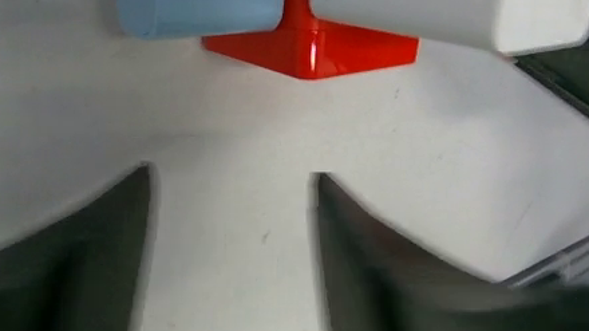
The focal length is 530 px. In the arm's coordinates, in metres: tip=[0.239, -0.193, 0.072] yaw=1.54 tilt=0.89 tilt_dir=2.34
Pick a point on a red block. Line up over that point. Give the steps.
Red block: at (307, 47)
Going straight down, the gripper lands at: (132, 129)
Offset right in the picture ≈ 0.029 m
Offset up in the picture ≈ 0.035 m
Picture right, in the arm's axes = (cos(yaw), sin(yaw)) = (cos(1.54), sin(1.54)) = (0.031, 1.000)
Picture up, in the arm's axes = (-sin(yaw), cos(yaw)) = (-1.000, 0.031)
Move = offset right * picture right + offset up * picture up = 0.029 * (0.031, 1.000) + 0.035 * (-1.000, 0.031) = (-0.034, 0.030) m
Goal = tip + move = (0.239, -0.193) + (-0.034, 0.030) = (0.205, -0.163) m
Length of the move = sqrt((-0.034)^2 + 0.030^2) = 0.045 m
Lined up before the move (within 0.02 m)? 0.045 >= 0.02, so no
